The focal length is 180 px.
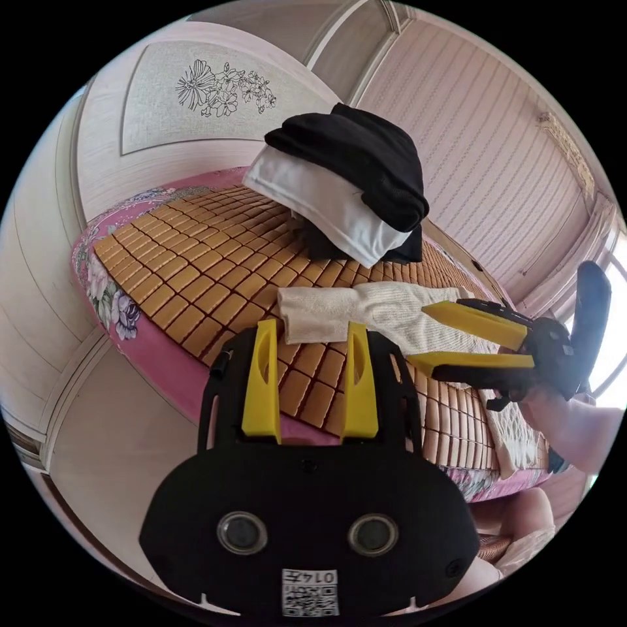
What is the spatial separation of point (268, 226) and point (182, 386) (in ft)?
0.984

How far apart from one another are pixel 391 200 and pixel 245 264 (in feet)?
0.693

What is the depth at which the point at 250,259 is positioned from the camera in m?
0.248

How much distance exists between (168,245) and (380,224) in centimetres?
31.2

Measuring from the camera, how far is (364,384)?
0.253 ft

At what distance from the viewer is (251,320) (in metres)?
0.193

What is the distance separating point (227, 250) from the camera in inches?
9.54

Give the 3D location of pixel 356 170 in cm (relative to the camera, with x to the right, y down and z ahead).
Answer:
(5.1, -19.1, 18.7)

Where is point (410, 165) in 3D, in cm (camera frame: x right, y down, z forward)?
(16.9, -27.9, 23.6)

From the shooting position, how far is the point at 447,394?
8.92 inches

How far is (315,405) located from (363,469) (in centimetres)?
12.7

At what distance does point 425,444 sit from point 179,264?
383 mm

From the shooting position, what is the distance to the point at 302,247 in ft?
1.012

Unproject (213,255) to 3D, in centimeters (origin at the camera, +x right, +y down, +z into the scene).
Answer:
(-14.6, -9.1, 22.7)

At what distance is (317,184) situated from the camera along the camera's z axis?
212mm

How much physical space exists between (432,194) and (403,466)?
2302 millimetres

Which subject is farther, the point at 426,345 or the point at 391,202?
the point at 426,345

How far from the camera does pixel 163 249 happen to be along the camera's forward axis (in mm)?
198

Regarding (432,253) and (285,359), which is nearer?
(285,359)

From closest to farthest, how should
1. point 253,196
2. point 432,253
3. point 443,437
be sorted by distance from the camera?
point 443,437
point 253,196
point 432,253

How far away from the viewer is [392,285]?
1.022 ft

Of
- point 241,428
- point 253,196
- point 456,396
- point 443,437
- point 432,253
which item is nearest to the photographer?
point 241,428

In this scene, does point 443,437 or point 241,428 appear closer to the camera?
point 241,428
